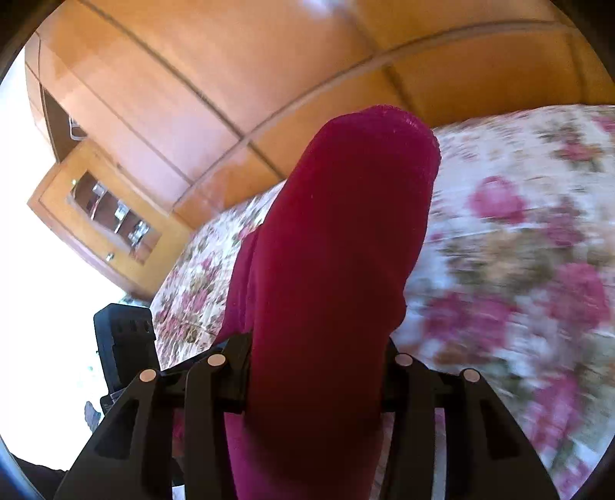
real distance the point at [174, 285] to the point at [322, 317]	684 mm.
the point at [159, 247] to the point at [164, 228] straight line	206 mm.
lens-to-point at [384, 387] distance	76 mm.
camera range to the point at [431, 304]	166 mm.
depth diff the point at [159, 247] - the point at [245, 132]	1570 mm.
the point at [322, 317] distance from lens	84 mm.
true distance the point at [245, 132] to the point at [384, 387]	606 mm.
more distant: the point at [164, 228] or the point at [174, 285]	The point at [164, 228].
